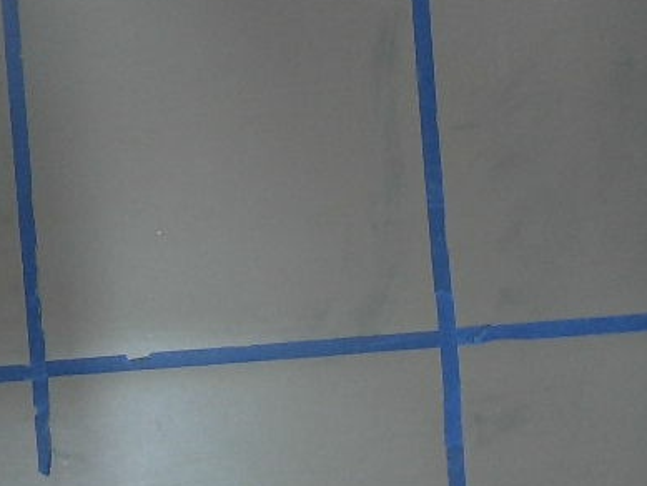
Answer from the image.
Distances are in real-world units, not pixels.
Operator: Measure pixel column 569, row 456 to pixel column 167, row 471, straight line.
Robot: approximately 239mm
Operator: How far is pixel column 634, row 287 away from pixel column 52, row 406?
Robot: approximately 354mm
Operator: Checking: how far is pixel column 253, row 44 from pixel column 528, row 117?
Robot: approximately 166mm
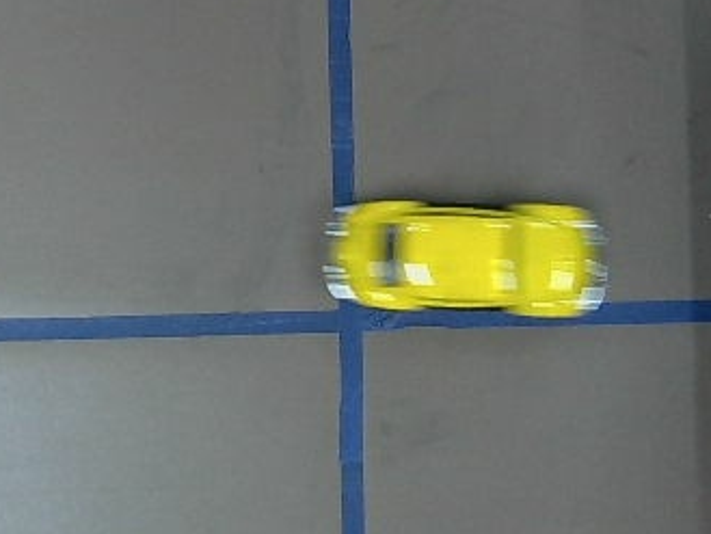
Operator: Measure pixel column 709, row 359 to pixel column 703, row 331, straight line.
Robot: approximately 13mm
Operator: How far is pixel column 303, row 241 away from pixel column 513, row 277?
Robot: approximately 93mm
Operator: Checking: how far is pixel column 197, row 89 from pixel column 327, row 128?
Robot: approximately 61mm
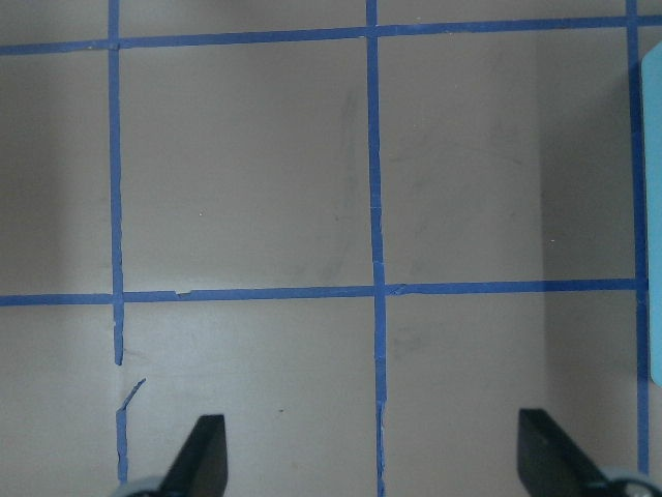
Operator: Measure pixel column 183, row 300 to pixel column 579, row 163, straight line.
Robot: approximately 391mm
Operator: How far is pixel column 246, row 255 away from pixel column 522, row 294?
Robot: approximately 260mm
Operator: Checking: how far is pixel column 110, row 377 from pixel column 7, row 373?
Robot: approximately 102mm
